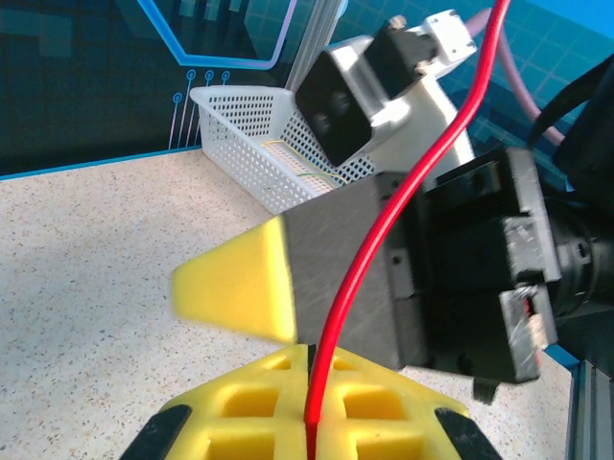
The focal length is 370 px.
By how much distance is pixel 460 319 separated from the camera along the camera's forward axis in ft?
0.35

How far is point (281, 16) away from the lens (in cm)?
65.5

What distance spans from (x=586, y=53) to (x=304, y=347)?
641 mm

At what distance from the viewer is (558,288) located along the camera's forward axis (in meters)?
0.13

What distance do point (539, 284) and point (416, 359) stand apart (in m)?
0.04

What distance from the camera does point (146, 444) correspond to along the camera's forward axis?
0.177 feet

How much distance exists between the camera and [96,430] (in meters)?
0.29

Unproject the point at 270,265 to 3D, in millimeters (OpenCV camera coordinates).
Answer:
(-10, 9, 97)

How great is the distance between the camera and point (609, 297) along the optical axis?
14.5 cm

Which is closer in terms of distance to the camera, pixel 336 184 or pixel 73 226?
pixel 73 226

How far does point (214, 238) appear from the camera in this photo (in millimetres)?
513

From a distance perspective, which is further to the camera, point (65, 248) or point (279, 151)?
point (279, 151)

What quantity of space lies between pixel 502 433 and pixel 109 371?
0.44 metres

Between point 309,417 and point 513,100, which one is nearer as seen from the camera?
point 309,417

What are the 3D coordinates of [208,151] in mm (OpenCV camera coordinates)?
(-169, -133, 641)

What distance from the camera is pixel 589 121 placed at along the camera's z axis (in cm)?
14.0

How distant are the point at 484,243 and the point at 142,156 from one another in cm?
60.0

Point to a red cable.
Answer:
[385, 220]
